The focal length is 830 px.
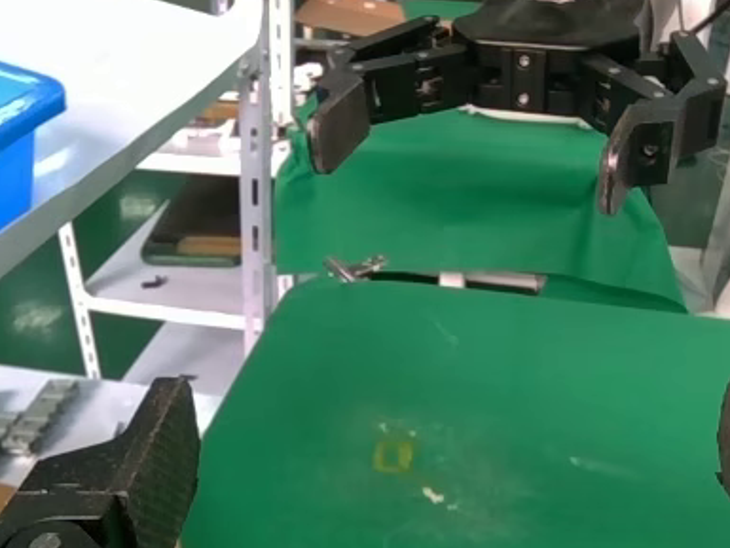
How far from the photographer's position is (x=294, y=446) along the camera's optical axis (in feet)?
2.340

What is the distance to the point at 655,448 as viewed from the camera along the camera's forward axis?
28.07 inches

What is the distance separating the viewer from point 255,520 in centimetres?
63.5

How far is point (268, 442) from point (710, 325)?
1.667 ft

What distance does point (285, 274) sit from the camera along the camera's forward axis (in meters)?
1.518

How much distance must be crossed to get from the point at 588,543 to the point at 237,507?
0.908ft

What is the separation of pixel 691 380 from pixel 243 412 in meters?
0.440

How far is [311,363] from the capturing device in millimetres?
825

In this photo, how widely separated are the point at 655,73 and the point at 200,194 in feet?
6.198

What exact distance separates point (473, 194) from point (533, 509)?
911mm

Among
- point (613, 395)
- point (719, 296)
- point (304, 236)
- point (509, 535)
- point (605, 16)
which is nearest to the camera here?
point (605, 16)

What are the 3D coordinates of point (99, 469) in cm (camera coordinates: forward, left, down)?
(12.5, 4.0, 3.0)

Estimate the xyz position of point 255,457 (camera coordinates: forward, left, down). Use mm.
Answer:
(700, 94, 158)

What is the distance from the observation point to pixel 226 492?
66.3 centimetres

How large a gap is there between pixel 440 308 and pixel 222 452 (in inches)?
12.46

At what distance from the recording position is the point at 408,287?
3.148ft

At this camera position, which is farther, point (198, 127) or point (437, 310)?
point (198, 127)

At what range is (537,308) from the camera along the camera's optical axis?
0.924 m

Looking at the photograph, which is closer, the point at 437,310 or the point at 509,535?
the point at 509,535

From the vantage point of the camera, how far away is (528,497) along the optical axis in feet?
2.162

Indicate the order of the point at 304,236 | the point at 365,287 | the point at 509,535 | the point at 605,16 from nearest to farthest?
1. the point at 605,16
2. the point at 509,535
3. the point at 365,287
4. the point at 304,236

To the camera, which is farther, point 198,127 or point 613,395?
point 198,127

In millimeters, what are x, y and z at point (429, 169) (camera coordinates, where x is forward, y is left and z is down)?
(1468, -115, -180)
